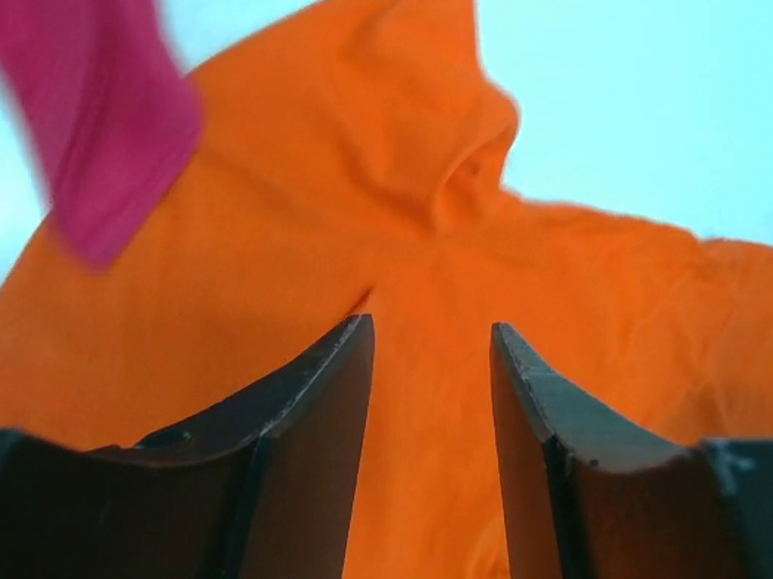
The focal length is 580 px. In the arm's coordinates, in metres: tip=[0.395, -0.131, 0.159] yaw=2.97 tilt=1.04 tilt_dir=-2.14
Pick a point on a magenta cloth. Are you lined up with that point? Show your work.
Magenta cloth: at (71, 30)
Going straight down, the gripper lands at: (274, 311)
Offset right in the picture ≈ -0.081 m
Offset up in the picture ≈ 0.100 m
Picture right, in the arm's axes = (cos(yaw), sin(yaw)) = (cos(2.97), sin(2.97)) = (-0.985, 0.171)
Picture up, in the arm's axes = (-sin(yaw), cos(yaw)) = (-0.171, -0.985)
Move = offset right × picture right + offset up × picture up = -0.081 × (-0.985, 0.171) + 0.100 × (-0.171, -0.985) = (0.063, -0.112) m
New position = tip + move = (0.395, -0.131) + (0.063, -0.112) = (0.458, -0.243) m
Distance to move = √(0.063² + (-0.112)²) = 0.129 m
Lined up (within 0.02 m)? 0.129 ≥ 0.02, so no
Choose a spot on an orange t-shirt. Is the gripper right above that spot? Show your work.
Orange t-shirt: at (338, 194)
Going straight down, the gripper lands at: (274, 311)
Offset right in the picture ≈ 0.030 m
Offset up in the picture ≈ 0.056 m
Picture right, in the arm's axes = (cos(yaw), sin(yaw)) = (cos(2.97), sin(2.97)) = (-0.985, 0.171)
Picture up, in the arm's axes = (-sin(yaw), cos(yaw)) = (-0.171, -0.985)
Move = offset right × picture right + offset up × picture up = 0.030 × (-0.985, 0.171) + 0.056 × (-0.171, -0.985) = (-0.039, -0.050) m
New position = tip + move = (0.395, -0.131) + (-0.039, -0.050) = (0.356, -0.181) m
Distance to move = √((-0.039)² + (-0.050)²) = 0.063 m
Lined up (within 0.02 m)? 0.063 ≥ 0.02, so no
